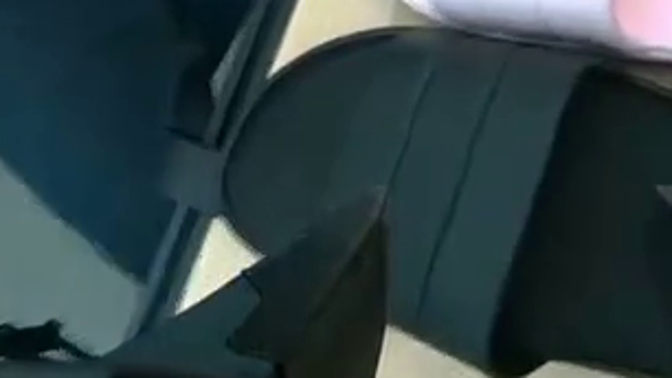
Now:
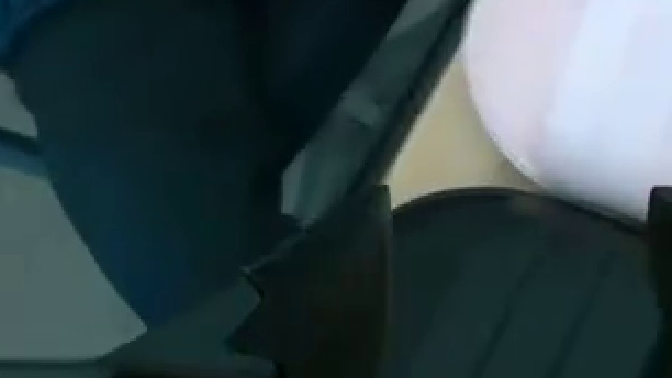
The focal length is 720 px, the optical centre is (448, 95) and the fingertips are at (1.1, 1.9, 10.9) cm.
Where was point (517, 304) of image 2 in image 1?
[413, 137]
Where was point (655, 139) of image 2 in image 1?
out of view
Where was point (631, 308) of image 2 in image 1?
[524, 128]
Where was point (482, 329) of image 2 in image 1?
[382, 168]
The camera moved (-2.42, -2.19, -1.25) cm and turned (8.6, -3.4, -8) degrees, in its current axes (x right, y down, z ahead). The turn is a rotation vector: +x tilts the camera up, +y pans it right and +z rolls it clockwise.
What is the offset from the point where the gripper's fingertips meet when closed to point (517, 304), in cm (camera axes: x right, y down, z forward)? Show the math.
Match in image 1: (413, 137)
Lens distortion: small
Without the rotation = (413, 137) rotated by (-8.6, 3.4, 8) degrees = (442, 244)
Parallax in x = 442 - 517 = -75 px
Pixels from centre = 442 - 448 = -6 px
Depth = (focal length * move right - pixels from centre * move ahead) / parallax = (720 * (-2.42) - (-6) * (-1.25)) / (-75) = (-1742.4 - 7.5) / (-75) = -1749.9 / (-75) = 23.3 cm
Right of the camera = (x - centre x) * depth / focal length = (517 - 448) * 23.3 / 720 = 2.2 cm
Down from the camera = (y - centre y) * depth / focal length = (304 - 95) * 23.3 / 720 = 6.8 cm
From the fingertips = (right, down, depth) - fingertips = (2.2, 6.8, 23.3) - (1.1, 1.9, 10.9) = (1.1, 4.9, 12.4) cm
Is that point where the fingertips would close? no
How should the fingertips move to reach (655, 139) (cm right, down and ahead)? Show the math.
Match in image 1: out of view, so can't triangulate
Estimated depth ~ 23.6 cm
Right of the camera = (x - centre x) * depth / focal length = (655 - 448) * 23.6 / 720 = 6.8 cm
Down from the camera = (y - centre y) * depth / focal length = (139 - 95) * 23.6 / 720 = 1.4 cm
From the fingertips = (right, down, depth) - fingertips = (6.8, 1.4, 23.6) - (1.1, 1.9, 10.9) = (5.7, -0.5, 12.7) cm
Is that point where the fingertips would close? no
